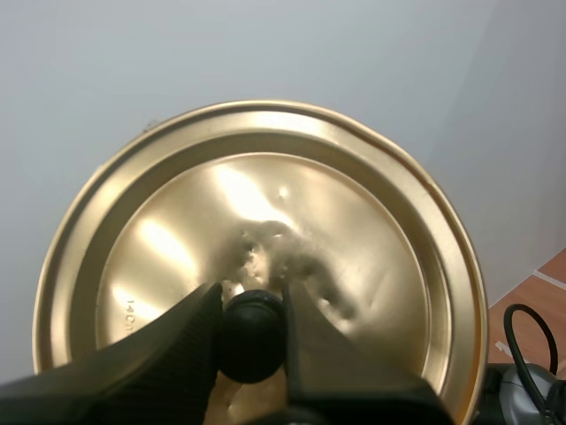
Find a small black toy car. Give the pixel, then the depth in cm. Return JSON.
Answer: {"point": null, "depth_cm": null}
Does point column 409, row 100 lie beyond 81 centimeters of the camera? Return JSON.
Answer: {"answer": false}
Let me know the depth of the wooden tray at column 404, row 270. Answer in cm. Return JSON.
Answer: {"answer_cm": null}
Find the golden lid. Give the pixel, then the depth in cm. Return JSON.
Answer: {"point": [355, 256], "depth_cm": 13.9}
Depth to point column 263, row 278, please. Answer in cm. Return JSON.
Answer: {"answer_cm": 13.8}
